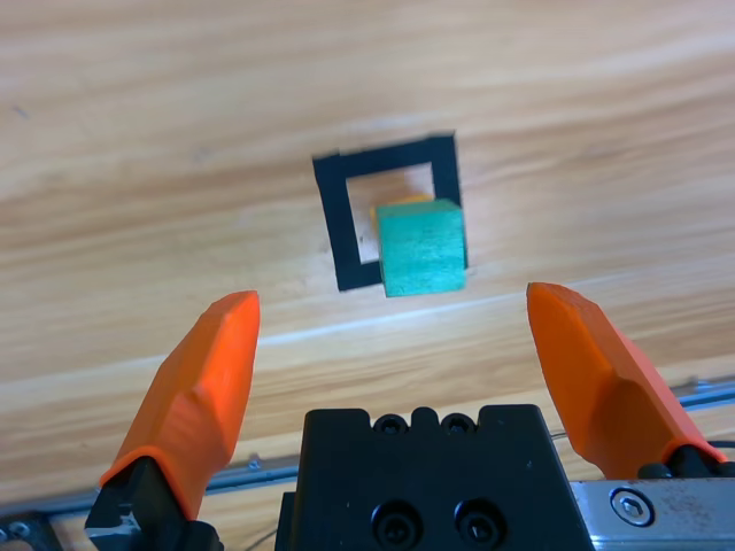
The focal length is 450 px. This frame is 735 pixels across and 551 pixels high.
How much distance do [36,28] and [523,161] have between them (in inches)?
13.53

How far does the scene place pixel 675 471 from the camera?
8.0 cm

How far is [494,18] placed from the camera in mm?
303

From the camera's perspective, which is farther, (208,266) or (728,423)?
(728,423)

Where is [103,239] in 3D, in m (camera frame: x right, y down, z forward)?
(-0.197, -0.030, 0.336)

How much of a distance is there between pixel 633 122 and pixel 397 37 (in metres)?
0.182

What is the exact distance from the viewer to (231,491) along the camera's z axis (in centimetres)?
40.6

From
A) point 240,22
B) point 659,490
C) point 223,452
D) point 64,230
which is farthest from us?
point 64,230

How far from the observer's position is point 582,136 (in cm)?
32.8

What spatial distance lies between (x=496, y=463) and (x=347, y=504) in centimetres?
2.4

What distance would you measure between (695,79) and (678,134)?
0.124ft

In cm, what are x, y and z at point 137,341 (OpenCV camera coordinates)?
(-18.4, 5.0, 36.1)

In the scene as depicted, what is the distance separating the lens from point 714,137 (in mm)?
332

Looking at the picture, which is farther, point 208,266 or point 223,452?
point 208,266

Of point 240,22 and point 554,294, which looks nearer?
point 554,294

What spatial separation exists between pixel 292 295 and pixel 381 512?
0.297m

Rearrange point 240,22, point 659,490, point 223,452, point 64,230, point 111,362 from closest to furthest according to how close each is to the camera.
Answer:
point 659,490 → point 223,452 → point 240,22 → point 64,230 → point 111,362

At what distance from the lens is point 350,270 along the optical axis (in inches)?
13.83

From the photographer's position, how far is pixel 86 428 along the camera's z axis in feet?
1.255

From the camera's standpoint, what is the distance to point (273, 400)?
1.252 feet

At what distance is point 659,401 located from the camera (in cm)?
8.6

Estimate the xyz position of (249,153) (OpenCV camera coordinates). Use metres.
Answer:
(-0.083, -0.090, 0.323)

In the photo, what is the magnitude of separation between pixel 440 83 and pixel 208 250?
208mm
